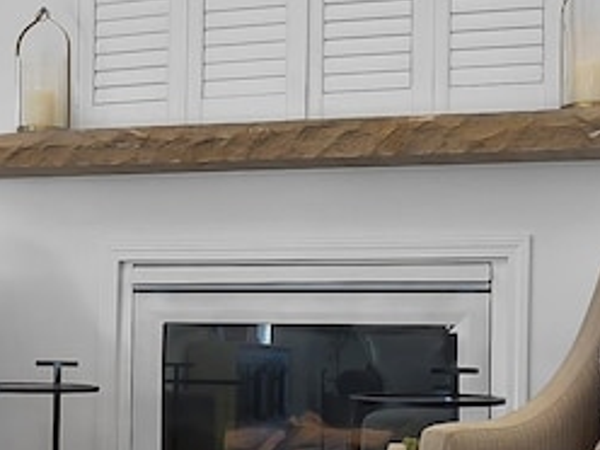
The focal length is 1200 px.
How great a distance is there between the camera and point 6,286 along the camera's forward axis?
3.61 metres

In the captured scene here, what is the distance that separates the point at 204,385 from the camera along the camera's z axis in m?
3.51

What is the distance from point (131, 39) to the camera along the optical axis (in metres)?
3.61

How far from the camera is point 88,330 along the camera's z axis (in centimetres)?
354

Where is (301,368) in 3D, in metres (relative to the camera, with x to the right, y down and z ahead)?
(0.00, 0.42, 3.45)

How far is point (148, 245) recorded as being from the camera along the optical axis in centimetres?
350

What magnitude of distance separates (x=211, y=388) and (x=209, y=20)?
107 cm

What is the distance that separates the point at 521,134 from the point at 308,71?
66cm

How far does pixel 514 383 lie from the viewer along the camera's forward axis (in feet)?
10.5

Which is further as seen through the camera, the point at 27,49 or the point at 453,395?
the point at 27,49

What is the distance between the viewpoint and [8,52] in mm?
3712

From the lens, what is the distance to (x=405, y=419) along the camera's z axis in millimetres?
3399

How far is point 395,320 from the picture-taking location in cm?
335

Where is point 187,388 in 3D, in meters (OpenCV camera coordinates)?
(-0.33, 0.48, 3.52)

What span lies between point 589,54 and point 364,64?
614mm

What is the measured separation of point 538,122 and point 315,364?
915 mm

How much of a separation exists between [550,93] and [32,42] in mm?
1531

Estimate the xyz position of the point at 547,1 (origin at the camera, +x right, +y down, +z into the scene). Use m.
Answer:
(0.67, -0.60, 3.33)

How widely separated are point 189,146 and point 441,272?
0.78 m
